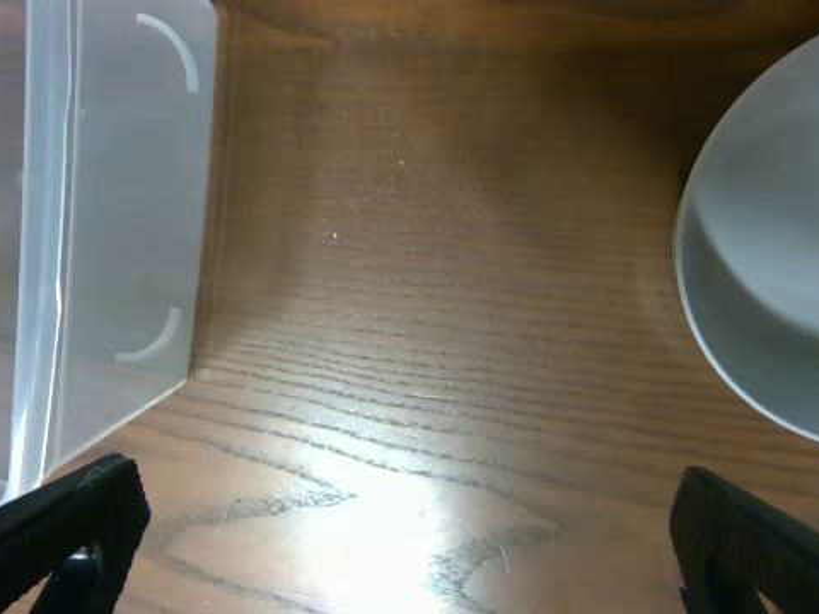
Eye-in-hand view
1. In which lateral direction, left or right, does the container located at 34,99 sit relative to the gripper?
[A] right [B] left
[B]
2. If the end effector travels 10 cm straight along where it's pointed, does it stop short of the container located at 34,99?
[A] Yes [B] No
[B]
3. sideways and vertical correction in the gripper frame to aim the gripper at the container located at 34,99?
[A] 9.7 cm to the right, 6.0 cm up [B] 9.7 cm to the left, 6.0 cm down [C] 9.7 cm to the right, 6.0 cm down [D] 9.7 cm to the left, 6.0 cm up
[D]
